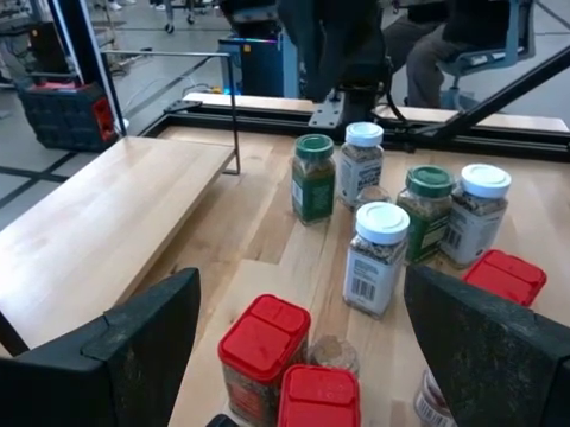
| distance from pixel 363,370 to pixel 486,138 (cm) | 50.1 |
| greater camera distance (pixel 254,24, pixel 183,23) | pixel 183,23 |
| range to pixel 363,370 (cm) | 33.9 |
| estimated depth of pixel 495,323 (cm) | 7.1 |
